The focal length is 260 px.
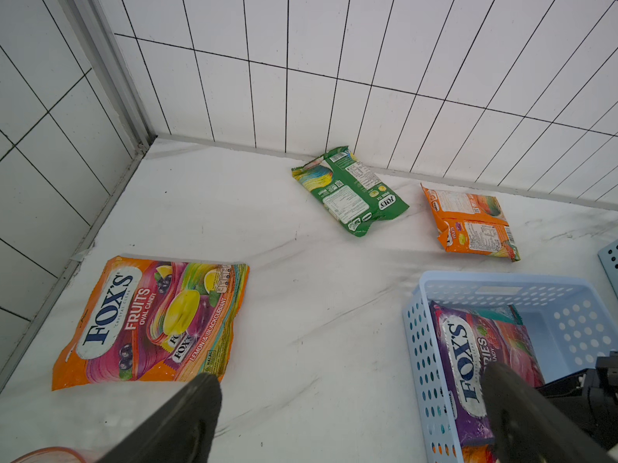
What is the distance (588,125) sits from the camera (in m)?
0.416

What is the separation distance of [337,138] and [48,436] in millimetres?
500

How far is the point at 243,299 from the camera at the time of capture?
0.350m

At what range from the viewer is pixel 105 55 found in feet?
1.321

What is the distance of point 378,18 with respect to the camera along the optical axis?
1.138ft

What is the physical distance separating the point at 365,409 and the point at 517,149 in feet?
1.659

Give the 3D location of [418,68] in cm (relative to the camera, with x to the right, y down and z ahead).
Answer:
(16.7, -23.2, 38.5)

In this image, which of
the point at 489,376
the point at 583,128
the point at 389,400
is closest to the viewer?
the point at 489,376

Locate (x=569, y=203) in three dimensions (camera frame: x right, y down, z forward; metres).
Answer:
(0.605, -0.061, 0.545)

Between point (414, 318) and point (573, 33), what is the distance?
0.421 meters

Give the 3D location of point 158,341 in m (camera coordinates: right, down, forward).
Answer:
(-0.157, 0.110, 0.296)

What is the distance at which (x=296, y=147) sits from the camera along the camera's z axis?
1.674 ft

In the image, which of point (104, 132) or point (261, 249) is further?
point (104, 132)

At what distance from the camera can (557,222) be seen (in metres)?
0.488

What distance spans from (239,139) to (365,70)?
25.1cm

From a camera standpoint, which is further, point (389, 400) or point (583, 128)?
point (583, 128)

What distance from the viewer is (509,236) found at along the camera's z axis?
427mm

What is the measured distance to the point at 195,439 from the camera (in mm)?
82

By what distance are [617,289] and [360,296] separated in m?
0.471

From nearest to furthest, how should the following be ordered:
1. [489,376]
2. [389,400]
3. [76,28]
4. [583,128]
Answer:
[489,376] < [389,400] < [76,28] < [583,128]

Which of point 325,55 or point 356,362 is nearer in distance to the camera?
point 356,362

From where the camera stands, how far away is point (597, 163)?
1.566 ft

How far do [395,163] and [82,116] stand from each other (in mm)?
502
